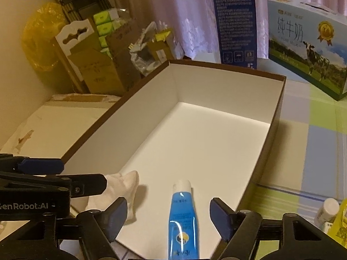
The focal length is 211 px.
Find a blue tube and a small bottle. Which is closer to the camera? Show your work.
Blue tube: pixel (182, 219), depth ≈ 29.1 cm
Small bottle: pixel (327, 210), depth ≈ 21.5 cm
Compare the depths: 21.5 < 29.1
Closer to the camera: small bottle
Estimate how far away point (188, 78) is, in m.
0.430
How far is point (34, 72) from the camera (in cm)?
123.0
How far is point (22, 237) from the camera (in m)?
0.062
